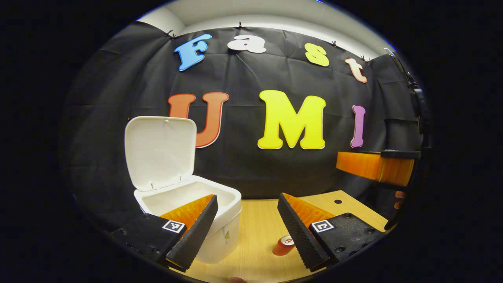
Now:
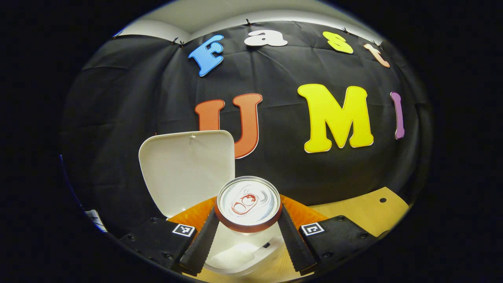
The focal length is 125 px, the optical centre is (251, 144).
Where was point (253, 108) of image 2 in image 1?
[219, 105]
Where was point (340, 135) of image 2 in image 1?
[291, 137]
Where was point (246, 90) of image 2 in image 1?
[217, 88]
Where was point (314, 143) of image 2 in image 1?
[267, 141]
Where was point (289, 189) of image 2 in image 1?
[242, 179]
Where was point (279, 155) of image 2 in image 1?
[235, 148]
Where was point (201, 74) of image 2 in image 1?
[181, 68]
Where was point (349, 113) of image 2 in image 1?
[302, 118]
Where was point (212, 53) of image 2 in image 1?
[196, 51]
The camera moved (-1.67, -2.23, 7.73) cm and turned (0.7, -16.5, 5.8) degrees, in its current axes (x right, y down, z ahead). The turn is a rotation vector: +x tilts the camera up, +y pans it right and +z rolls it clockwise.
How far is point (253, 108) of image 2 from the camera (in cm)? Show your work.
Match in image 1: (219, 105)
Lens distortion: too large to triangulate
Depth by eye ~ 47.0 cm
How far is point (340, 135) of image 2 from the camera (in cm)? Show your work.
Match in image 1: (291, 137)
Lens distortion: too large to triangulate
Depth by eye ~ 40.0 cm
